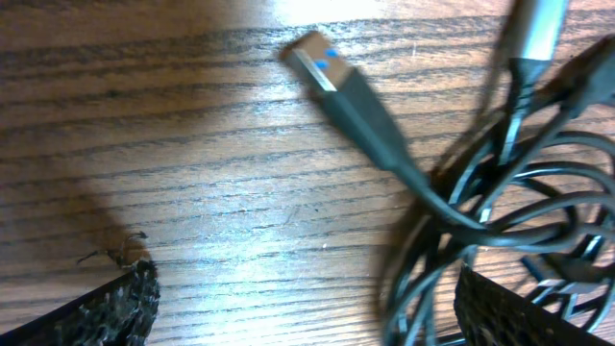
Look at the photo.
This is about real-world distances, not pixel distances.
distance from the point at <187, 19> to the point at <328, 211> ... 7 cm
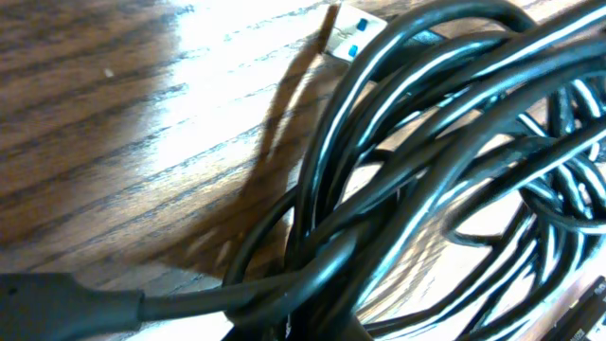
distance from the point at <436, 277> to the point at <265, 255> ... 11 cm
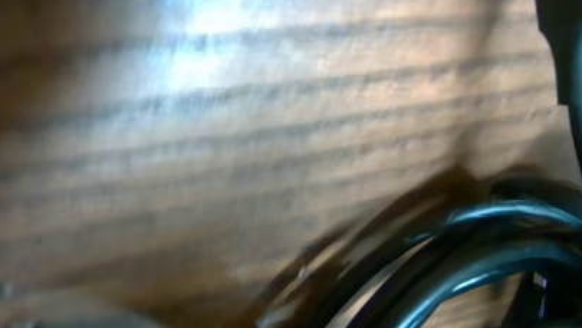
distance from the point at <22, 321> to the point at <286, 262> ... 4 cm
